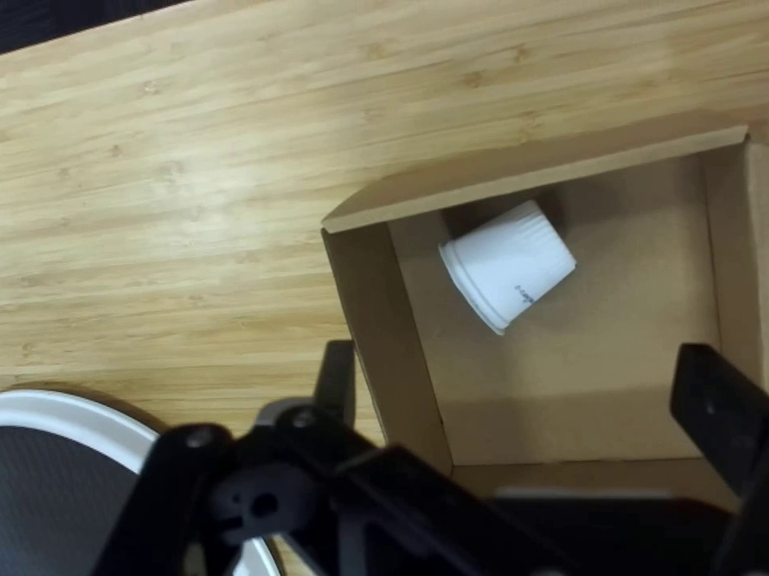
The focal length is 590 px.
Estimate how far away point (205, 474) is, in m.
0.098
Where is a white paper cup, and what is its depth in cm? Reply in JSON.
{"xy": [509, 269], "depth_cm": 24.6}
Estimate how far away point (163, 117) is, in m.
0.307
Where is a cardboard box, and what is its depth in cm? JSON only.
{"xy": [392, 343], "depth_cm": 28.4}
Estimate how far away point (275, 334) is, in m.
0.341
